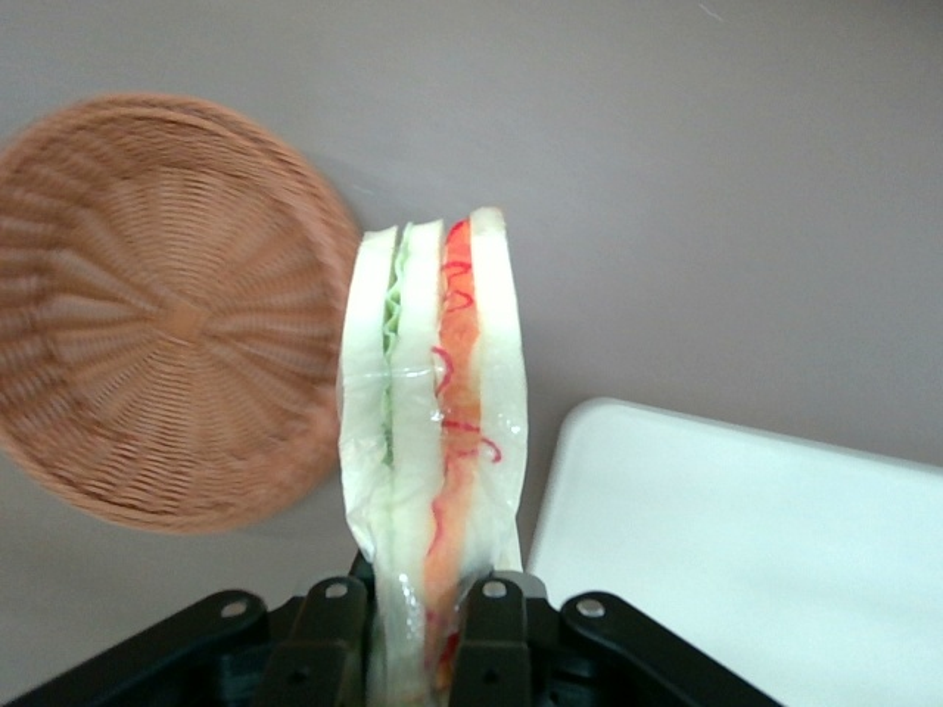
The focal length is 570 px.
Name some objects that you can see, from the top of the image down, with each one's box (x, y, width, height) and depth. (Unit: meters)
- brown wicker basket: [0, 94, 358, 439], 0.411 m
- white tray: [527, 399, 416, 308], 0.453 m

